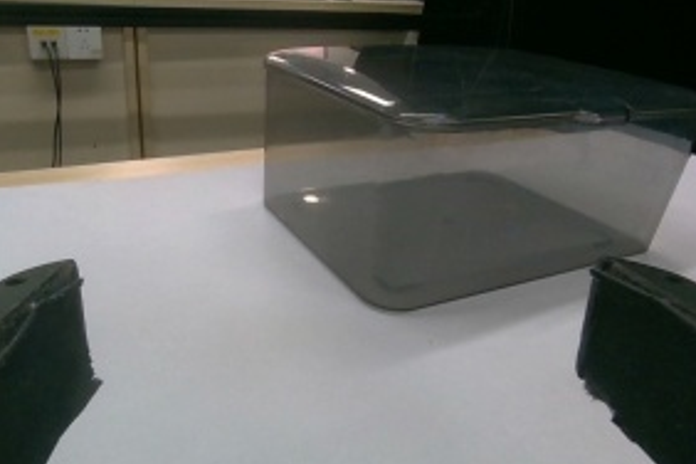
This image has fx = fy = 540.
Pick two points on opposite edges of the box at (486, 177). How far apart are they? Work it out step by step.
Real size ≈ 25.4 cm
Edges: (265, 177), (679, 177)
Size in pixels = 679 - 265 = 414 px
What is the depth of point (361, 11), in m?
1.318
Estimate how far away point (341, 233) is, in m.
0.289
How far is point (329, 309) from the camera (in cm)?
27.3
